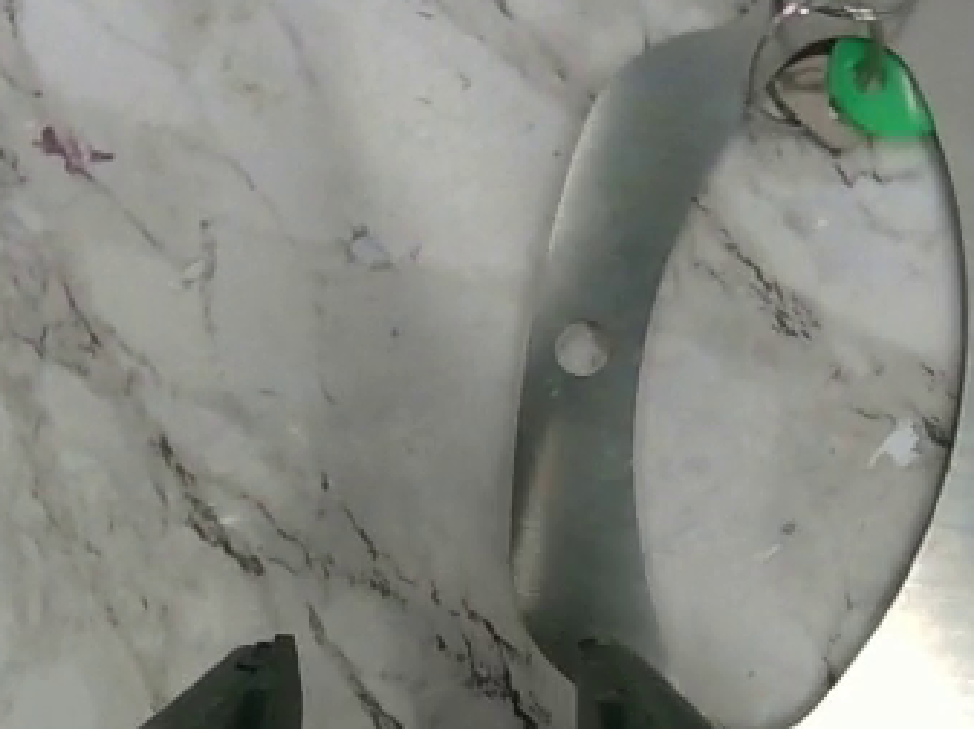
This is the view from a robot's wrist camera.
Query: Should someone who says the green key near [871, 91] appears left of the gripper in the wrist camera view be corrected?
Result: yes
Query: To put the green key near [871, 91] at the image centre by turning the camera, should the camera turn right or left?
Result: right
